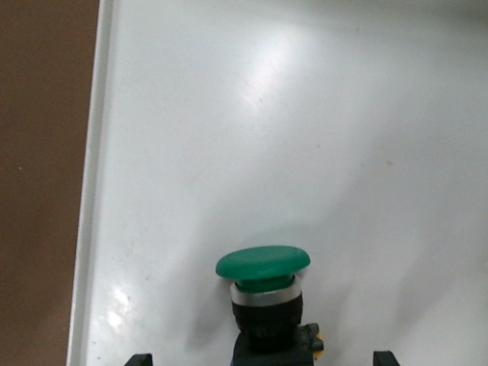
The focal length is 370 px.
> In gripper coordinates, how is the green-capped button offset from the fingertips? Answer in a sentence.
Move 0.1 cm to the left, 4.3 cm up and 1.3 cm back.
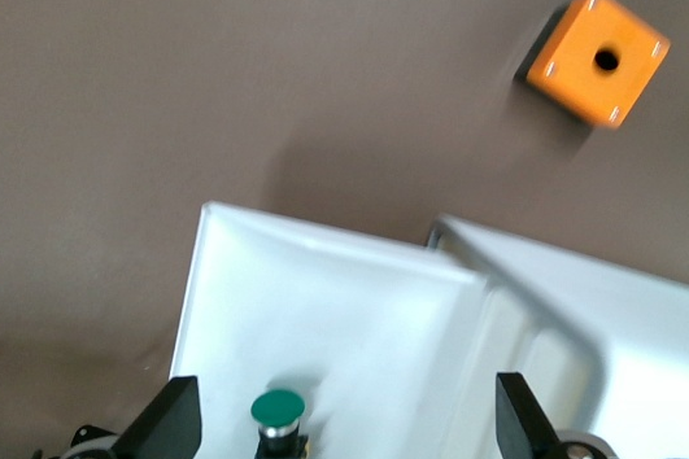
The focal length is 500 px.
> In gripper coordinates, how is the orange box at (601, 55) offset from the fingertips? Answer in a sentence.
Move 18.5 cm to the right, 14.6 cm up and 24.2 cm forward.
